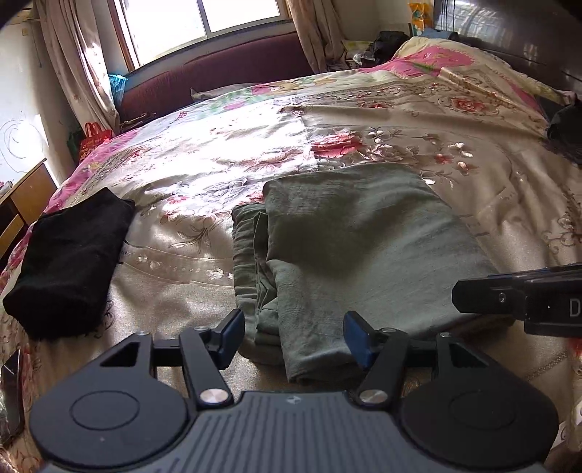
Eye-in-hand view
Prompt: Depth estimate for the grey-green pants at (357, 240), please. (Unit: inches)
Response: Maybe 8.3 inches.

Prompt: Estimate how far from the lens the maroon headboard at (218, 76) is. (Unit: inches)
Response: About 67.6 inches.

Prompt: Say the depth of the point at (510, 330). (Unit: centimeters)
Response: 14.8 centimeters from the camera.

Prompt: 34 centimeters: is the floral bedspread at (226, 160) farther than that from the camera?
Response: yes

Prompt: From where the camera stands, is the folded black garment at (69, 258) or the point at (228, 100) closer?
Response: The folded black garment at (69, 258) is closest.

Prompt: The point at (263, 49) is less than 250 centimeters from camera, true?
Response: yes

